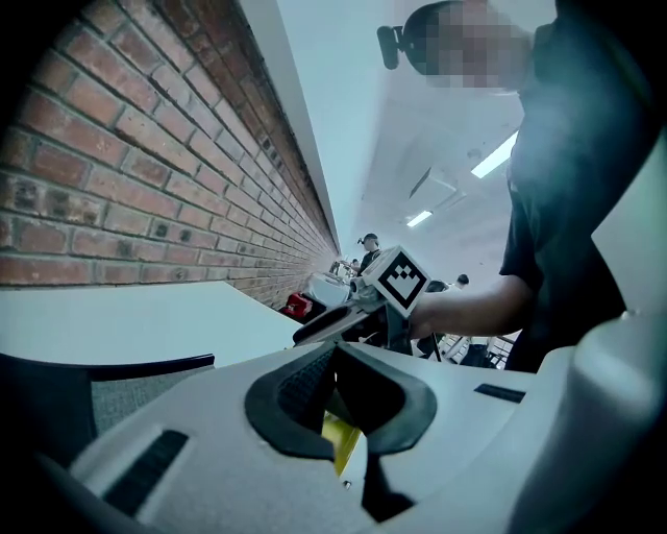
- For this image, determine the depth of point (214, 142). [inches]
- 11.9 inches
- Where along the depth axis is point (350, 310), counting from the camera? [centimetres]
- 20.2 centimetres
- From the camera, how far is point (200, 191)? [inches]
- 13.4 inches
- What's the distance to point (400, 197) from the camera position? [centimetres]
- 360.8 centimetres
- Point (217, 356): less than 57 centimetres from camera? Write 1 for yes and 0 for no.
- 1
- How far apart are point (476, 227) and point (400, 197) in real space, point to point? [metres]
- 2.282 metres
